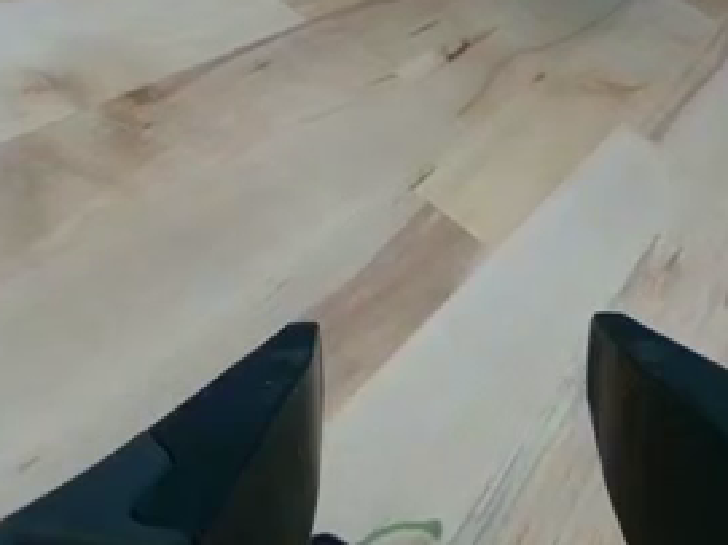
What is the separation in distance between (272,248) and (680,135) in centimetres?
26.0

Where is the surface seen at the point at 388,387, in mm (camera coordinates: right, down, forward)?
(7, 33, 258)

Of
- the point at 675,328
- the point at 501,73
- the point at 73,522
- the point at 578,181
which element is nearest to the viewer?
the point at 73,522

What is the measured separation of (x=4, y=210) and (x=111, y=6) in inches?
4.90

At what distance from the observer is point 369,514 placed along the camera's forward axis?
0.227 metres

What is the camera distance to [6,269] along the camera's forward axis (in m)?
0.238

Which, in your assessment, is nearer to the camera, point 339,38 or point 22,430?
point 22,430

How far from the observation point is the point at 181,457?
0.070 m

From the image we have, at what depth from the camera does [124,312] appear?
0.794 feet

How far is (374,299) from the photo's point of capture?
11.02 inches

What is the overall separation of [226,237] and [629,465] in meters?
0.198

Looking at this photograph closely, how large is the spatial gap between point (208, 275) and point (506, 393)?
0.098 m

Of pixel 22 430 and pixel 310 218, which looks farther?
pixel 310 218

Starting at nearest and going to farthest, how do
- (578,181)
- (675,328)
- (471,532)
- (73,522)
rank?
(73,522) < (471,532) < (675,328) < (578,181)

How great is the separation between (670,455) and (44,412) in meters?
0.169

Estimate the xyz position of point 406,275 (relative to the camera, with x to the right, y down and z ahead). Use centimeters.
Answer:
(1.4, 0.0, 29.4)

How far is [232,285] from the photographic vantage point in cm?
26.3

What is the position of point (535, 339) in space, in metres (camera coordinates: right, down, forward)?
(0.058, 0.022, 0.294)

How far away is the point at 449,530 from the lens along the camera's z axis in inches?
9.14

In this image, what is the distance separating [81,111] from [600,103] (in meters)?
0.260

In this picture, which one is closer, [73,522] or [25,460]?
[73,522]

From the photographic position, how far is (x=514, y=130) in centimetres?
38.4

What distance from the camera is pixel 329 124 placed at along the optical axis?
337 mm
